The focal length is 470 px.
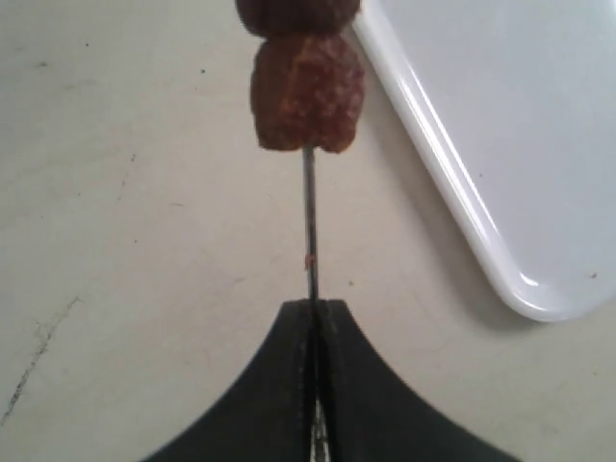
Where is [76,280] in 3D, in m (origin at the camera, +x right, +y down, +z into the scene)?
(-0.106, 0.033, 0.220)

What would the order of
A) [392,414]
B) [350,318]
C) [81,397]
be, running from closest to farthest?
[392,414] < [350,318] < [81,397]

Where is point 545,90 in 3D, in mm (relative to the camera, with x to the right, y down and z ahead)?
(118, -58, 236)

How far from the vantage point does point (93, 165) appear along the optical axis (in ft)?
0.728

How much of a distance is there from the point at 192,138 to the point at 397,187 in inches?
4.01

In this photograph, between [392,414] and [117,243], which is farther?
[117,243]

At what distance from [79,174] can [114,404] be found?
107 millimetres

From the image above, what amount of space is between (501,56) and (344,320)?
18.7 cm

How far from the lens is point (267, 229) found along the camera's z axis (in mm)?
226

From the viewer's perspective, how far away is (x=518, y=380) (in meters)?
0.232

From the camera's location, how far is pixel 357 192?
23.0 cm

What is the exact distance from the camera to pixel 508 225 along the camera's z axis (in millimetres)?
232

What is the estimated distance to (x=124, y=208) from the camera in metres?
0.222

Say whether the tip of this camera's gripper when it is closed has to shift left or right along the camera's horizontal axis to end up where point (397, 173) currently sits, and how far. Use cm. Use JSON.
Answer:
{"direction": "right", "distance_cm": 4.3}

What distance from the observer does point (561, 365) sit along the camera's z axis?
0.233 m

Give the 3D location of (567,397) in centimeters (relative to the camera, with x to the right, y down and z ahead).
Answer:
(12.7, 9.2, 23.3)

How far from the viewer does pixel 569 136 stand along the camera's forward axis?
236 mm

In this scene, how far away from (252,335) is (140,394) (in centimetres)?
5.7

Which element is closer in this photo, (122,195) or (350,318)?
(350,318)

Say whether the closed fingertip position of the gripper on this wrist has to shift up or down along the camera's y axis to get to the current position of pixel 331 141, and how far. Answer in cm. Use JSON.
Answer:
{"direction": "up", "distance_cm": 4.6}

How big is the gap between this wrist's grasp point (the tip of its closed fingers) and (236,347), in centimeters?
11.4

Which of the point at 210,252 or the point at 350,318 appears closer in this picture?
the point at 350,318

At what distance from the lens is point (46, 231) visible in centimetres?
21.9

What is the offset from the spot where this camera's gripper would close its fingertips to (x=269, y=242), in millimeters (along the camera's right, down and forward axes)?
(-19, -16, 106)

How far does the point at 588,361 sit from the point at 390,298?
103 millimetres

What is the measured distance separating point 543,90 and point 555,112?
12 mm

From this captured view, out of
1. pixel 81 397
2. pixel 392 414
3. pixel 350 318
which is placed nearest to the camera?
pixel 392 414
